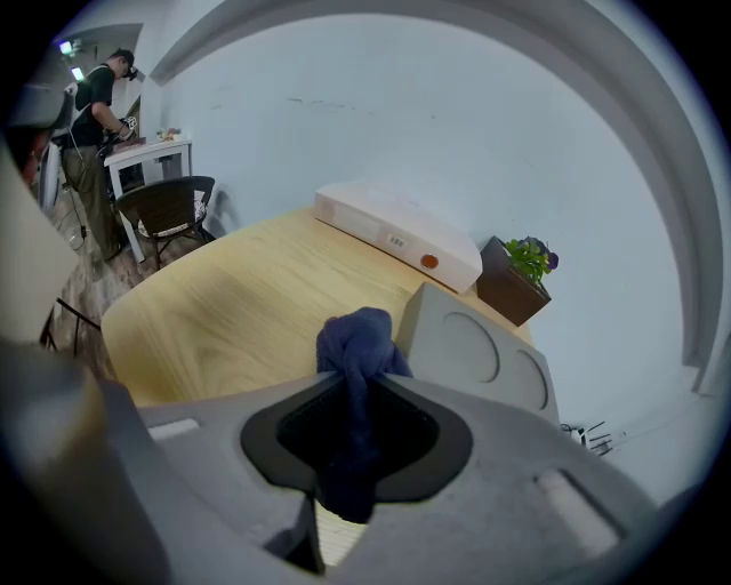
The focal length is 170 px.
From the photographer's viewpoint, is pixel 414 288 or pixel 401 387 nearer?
pixel 401 387

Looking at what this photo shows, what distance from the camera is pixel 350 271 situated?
248 mm

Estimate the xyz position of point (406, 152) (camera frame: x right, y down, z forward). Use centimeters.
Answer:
(11.2, -36.4, 37.5)

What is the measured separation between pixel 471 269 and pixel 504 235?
268mm

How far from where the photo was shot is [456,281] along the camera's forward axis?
0.280 m

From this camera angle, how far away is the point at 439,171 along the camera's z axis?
0.372 m

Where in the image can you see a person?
[94,104]

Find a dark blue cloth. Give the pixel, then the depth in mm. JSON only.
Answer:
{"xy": [362, 349], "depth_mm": 101}

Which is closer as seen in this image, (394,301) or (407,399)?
(407,399)

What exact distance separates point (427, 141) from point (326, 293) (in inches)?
17.77

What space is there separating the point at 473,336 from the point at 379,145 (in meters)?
0.503

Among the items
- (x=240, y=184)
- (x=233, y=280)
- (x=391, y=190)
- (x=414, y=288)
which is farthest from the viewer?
(x=240, y=184)

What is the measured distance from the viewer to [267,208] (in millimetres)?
670

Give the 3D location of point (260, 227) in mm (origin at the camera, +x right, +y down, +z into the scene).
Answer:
(-171, -106, 255)

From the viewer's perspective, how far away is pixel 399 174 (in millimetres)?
415

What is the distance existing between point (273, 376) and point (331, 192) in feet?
0.959

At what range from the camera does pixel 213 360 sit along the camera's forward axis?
0.375 feet

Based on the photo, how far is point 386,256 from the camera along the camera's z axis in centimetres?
30.4

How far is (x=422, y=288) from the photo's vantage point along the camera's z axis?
19.8cm
